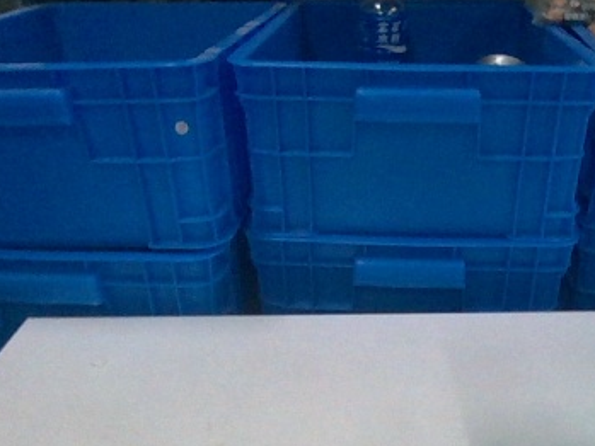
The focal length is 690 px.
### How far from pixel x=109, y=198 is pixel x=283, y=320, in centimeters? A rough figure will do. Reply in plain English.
approx 18 cm

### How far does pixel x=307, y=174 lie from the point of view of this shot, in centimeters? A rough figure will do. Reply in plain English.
It's about 61 cm away.

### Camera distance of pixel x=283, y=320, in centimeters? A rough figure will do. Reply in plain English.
Somewhere near 60 cm.

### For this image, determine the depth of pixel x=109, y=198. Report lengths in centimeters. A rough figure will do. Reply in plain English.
60 cm or so.

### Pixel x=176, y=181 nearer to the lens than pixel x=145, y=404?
No.

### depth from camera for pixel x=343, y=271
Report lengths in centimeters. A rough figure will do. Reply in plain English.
64 cm from the camera.

